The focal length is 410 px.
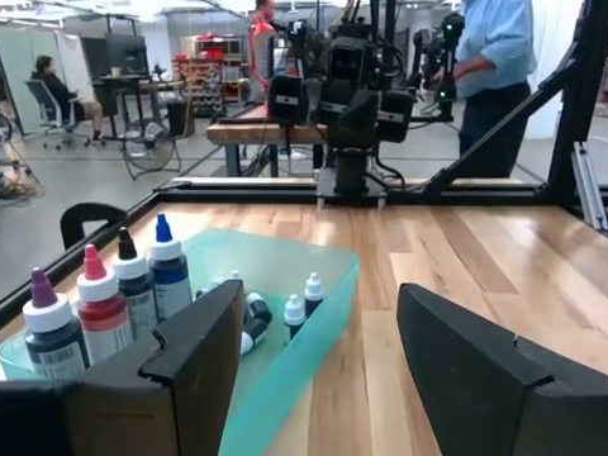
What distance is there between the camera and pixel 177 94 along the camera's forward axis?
432.5cm

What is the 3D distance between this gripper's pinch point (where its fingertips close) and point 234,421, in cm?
15.1

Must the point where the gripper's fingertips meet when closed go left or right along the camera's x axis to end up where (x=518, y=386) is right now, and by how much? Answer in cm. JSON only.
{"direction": "right", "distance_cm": 2.6}

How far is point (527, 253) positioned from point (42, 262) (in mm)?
2746

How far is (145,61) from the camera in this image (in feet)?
14.007

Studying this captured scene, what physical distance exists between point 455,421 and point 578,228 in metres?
0.674

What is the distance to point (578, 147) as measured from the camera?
2.253 feet

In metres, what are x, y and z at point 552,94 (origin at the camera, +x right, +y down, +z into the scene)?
(0.401, -0.215, 0.670)

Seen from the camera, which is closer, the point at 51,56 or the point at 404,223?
the point at 404,223

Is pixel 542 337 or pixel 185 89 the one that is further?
pixel 185 89

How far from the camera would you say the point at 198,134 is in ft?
15.684

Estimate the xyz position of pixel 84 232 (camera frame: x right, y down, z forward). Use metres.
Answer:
(-0.350, 0.007, 0.640)

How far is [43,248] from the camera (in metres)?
2.679

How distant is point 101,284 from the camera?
0.965 feet

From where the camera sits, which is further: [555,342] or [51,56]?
[51,56]

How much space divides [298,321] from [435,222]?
391 mm

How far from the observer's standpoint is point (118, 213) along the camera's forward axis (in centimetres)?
65.0

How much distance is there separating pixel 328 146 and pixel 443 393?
67.0 centimetres

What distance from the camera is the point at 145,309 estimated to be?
13.23 inches

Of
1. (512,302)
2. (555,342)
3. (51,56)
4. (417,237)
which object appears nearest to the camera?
(555,342)

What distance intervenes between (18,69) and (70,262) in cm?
485.2

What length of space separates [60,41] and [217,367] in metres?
5.365

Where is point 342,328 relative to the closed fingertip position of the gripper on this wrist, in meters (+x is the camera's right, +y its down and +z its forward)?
(0.030, 0.078, 0.289)

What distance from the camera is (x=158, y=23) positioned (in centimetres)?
438.0

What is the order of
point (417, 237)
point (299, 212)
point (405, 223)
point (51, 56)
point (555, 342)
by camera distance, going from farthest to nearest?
point (51, 56) → point (299, 212) → point (405, 223) → point (417, 237) → point (555, 342)

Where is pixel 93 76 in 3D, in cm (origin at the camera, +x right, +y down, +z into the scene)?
(-220.7, -158.4, 421.3)

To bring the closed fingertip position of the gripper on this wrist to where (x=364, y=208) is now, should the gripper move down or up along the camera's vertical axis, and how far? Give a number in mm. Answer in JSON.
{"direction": "up", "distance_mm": 55}
